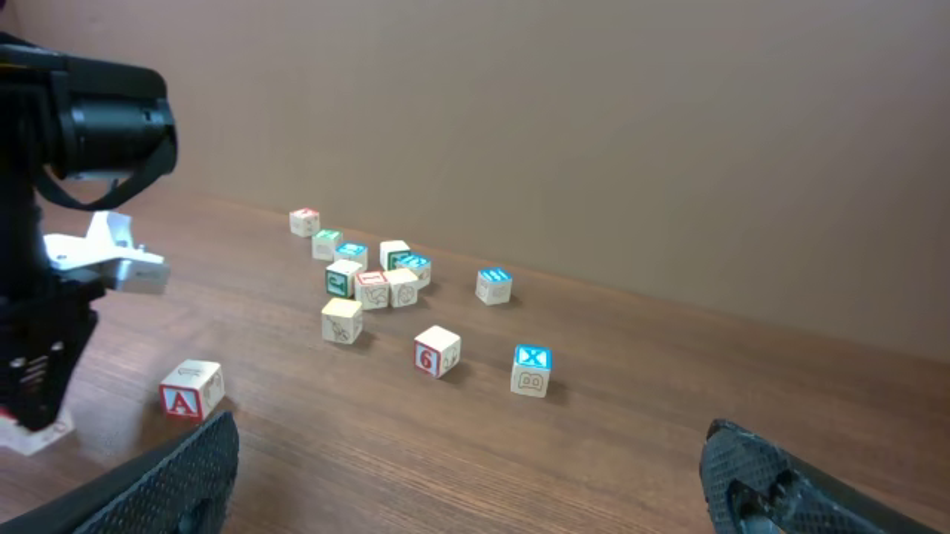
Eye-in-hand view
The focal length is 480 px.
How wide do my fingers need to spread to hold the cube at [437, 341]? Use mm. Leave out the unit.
37
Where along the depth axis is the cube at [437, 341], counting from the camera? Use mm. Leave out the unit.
414
